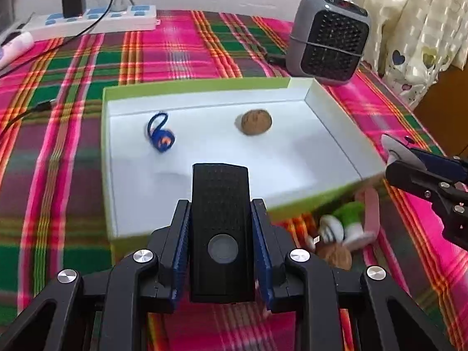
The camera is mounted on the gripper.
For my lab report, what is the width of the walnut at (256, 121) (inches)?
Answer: 1.2 in
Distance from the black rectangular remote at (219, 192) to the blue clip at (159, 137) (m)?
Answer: 0.112 m
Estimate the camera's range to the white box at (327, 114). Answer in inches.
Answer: 11.0 in
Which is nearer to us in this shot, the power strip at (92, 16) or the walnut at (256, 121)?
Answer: the walnut
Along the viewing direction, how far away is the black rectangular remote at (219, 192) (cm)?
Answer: 11.5 cm
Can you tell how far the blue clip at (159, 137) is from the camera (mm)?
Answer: 212 mm
